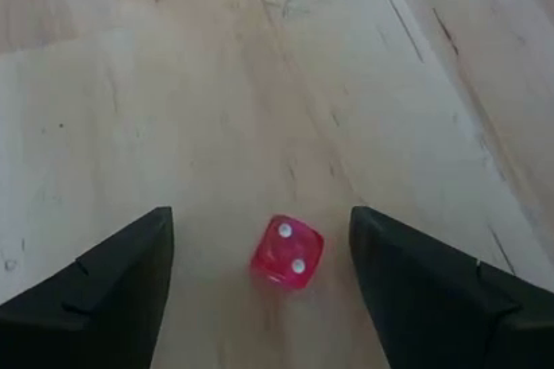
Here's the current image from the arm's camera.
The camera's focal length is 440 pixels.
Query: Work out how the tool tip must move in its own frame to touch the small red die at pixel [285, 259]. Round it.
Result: Right by 0.00 m, then down by 0.00 m, then back by 0.01 m
